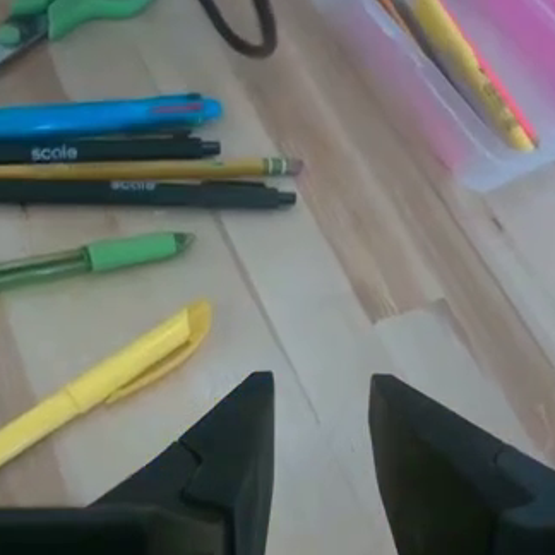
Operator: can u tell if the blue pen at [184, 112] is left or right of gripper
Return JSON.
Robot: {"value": "left"}
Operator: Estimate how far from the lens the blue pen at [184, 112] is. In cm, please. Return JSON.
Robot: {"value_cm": 26}
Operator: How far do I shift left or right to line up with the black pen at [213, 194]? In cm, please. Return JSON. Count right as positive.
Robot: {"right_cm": -4}
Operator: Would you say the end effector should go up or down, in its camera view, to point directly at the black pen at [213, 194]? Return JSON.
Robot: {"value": "up"}
